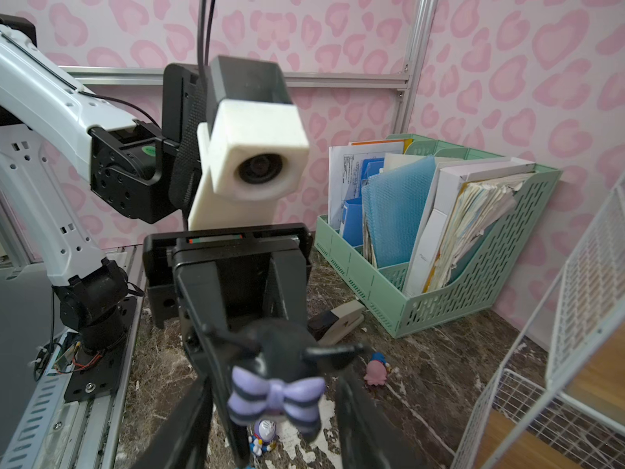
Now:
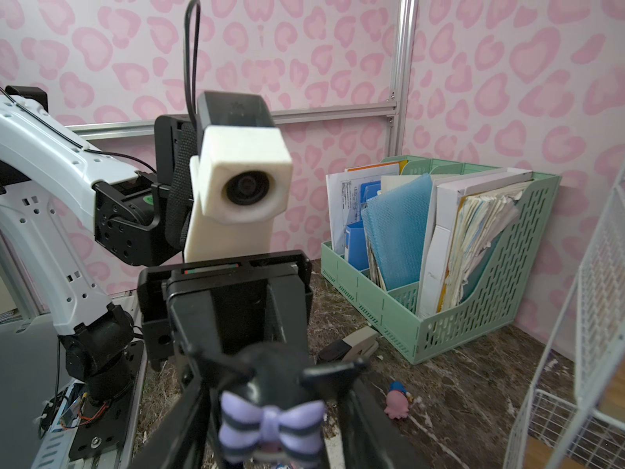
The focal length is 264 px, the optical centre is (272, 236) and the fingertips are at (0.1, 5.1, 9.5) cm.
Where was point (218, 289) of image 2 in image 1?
[223, 261]
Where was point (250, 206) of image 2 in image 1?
[261, 185]
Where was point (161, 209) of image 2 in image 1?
[164, 165]
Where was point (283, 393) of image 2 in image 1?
[286, 367]
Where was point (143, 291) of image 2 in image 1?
[149, 258]
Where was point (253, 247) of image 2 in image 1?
[257, 220]
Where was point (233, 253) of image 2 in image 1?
[237, 224]
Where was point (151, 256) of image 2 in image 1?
[150, 210]
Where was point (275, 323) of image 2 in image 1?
[277, 296]
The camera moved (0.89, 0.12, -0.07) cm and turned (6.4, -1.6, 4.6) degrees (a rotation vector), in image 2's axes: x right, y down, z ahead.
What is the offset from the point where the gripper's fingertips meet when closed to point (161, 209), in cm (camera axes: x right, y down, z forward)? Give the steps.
Same point in image 1: (164, 165)
Lens distortion: small
With the camera's turn undone = (164, 165) rotated by (-6.4, 1.6, -4.6) degrees = (171, 205)
Disparity in x = 171 - 161 = 10 px
Pixels from centre = 171 - 272 = -101 px
Depth = (focal length * move right - pixels from centre * move ahead) / disparity = (264 * 0.89 - (-101) * (-0.07)) / 10 = (234.96 - 7.07) / 10 = 227.89 / 10 = 22.8 cm
Right of the camera ~ -9.7 cm
Down from the camera ~ -2.2 cm
From the fingertips = (right, down, depth) - fingertips = (-9.7, -2.2, 22.8) - (0.1, 5.1, 9.5) = (-9.8, -7.3, 13.3) cm
Between the fingers? no
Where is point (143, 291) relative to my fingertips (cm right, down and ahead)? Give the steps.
Same point in image 1: (149, 258)
Lens distortion: small
With the camera's turn undone = (149, 258) rotated by (-6.4, 1.6, -4.6) degrees = (159, 297)
Disparity in x = 159 - 143 = 16 px
Pixels from centre = 159 - 272 = -113 px
Depth = (focal length * move right - pixels from centre * move ahead) / disparity = (264 * 0.89 - (-113) * (-0.07)) / 16 = (234.96 - 7.91) / 16 = 227.05 / 16 = 14.2 cm
Right of the camera ~ -6.9 cm
Down from the camera ~ 2.8 cm
From the fingertips = (right, down, depth) - fingertips = (-6.9, 2.8, 14.2) - (0.1, 5.1, 9.5) = (-7.0, -2.3, 4.7) cm
Between the fingers? no
